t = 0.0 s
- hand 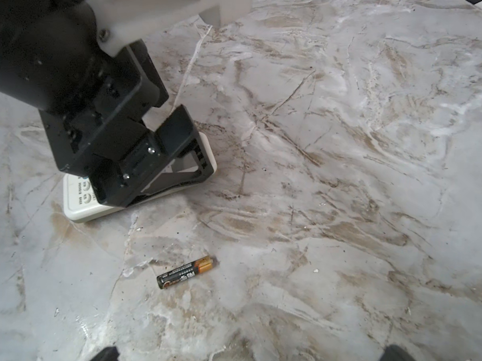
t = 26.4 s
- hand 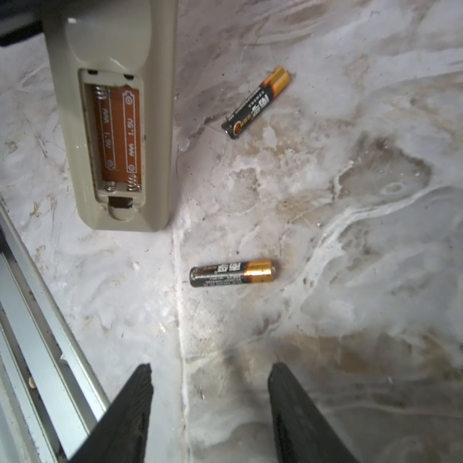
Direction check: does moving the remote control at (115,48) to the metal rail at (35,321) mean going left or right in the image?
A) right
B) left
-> B
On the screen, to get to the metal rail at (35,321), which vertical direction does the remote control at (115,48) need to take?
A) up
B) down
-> B
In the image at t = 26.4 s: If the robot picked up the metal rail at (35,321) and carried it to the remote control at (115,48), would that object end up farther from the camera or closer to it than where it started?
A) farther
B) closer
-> B
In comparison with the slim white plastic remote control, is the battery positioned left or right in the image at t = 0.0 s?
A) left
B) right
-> B
